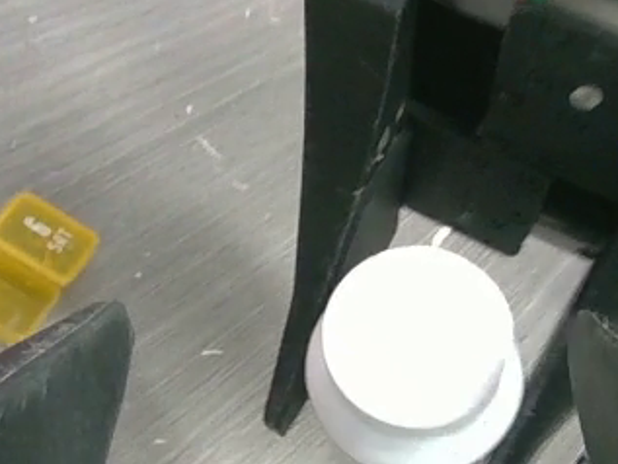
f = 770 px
Point [117, 443] appears at a camera distance of 33 cm.
Point [231, 363] appears at a camera distance of 37 cm.
Point [500, 231] is at a depth of 22 cm.
The distance from the camera to point [585, 427] comes out to 14 cm.
Going straight from point [301, 38] to point [585, 427] covers 38 cm.
